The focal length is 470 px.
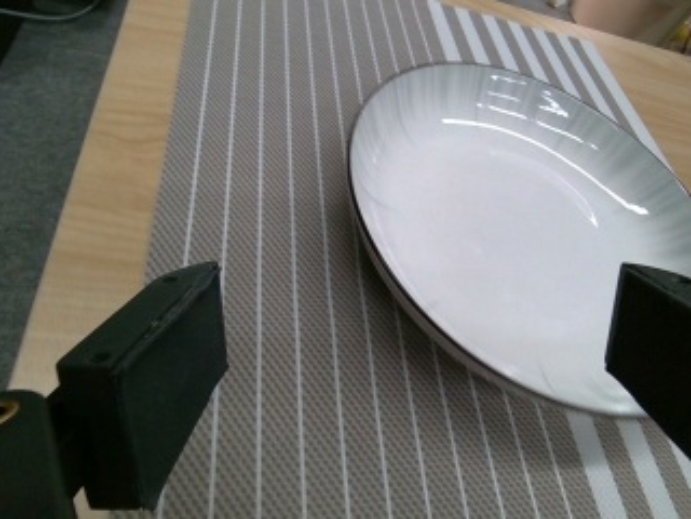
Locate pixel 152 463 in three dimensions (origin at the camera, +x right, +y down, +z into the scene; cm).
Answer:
(-2.7, 2.9, 6.8)

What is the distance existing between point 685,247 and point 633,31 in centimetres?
180.8

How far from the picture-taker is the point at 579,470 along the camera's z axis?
161 millimetres

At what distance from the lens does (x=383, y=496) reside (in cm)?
14.1

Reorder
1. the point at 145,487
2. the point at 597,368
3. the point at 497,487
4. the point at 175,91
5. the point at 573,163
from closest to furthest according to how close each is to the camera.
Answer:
the point at 145,487 < the point at 497,487 < the point at 597,368 < the point at 175,91 < the point at 573,163

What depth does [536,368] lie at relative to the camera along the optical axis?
6.27 inches

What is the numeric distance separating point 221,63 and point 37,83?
41.05 inches

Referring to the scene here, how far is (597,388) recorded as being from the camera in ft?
0.511

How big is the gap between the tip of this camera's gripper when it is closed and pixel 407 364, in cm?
6.2

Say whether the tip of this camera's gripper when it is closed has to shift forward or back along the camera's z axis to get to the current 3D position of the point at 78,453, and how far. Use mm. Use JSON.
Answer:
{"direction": "back", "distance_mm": 49}

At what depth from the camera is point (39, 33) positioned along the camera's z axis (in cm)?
111.9

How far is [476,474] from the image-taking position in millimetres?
151

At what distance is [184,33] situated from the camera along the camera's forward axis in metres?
0.236

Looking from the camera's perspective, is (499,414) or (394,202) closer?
(499,414)

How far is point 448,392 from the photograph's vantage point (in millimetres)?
165

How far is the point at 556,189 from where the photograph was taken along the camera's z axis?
0.241 m

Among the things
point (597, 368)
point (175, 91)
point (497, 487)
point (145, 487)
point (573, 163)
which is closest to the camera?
point (145, 487)

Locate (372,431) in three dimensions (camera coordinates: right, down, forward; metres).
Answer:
(0.009, 0.055, 0.151)

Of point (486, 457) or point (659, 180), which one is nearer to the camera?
point (486, 457)

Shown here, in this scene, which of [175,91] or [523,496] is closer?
[523,496]

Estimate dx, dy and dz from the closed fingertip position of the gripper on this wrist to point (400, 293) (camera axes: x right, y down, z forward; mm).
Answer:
(1, 3, 35)

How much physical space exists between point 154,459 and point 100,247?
0.113 metres

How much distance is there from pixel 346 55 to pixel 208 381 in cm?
22.5

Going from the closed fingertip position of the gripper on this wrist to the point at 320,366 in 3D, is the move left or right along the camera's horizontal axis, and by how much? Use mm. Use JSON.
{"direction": "left", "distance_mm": 25}

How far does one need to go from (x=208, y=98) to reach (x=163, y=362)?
0.565ft

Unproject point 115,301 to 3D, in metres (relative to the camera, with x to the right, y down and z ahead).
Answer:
(-0.073, 0.013, 0.154)

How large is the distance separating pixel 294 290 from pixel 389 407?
0.053 metres
